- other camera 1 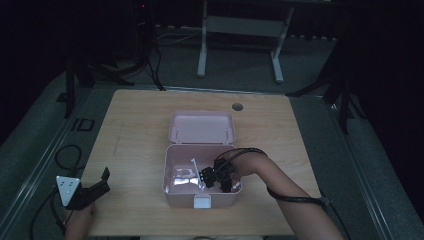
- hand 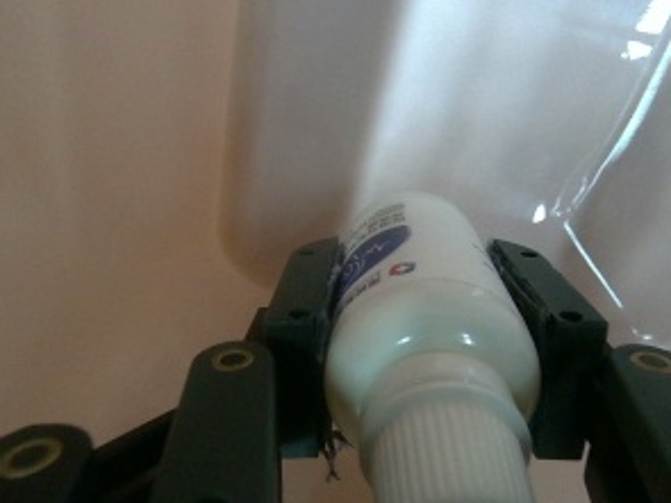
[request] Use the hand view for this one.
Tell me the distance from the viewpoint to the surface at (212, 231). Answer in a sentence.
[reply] Its depth is about 14.1 cm.
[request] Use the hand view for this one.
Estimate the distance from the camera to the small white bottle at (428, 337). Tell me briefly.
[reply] Depth: 6.9 cm.
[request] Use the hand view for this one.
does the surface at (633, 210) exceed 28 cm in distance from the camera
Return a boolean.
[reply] false
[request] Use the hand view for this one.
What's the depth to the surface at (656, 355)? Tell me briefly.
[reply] About 6.8 cm from the camera.
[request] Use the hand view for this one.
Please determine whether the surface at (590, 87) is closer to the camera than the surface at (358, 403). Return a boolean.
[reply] false
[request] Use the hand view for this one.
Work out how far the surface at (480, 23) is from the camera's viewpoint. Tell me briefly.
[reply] Maybe 10.8 cm.
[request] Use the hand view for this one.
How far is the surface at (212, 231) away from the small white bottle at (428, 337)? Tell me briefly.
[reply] Around 8.8 cm.
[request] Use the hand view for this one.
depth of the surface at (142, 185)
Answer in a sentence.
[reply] I'd say 13.6 cm.
